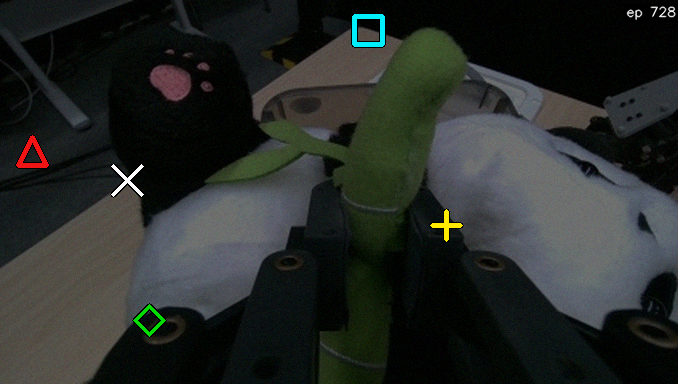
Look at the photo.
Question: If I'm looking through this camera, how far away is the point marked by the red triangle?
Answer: 143.0 cm

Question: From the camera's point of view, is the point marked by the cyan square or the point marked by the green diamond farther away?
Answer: The point marked by the cyan square

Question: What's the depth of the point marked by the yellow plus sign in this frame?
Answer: 8.0 cm

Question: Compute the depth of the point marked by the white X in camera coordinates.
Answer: 131.4 cm

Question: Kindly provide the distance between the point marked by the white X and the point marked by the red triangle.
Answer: 49.6 cm

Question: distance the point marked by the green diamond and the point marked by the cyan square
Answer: 71.4 cm

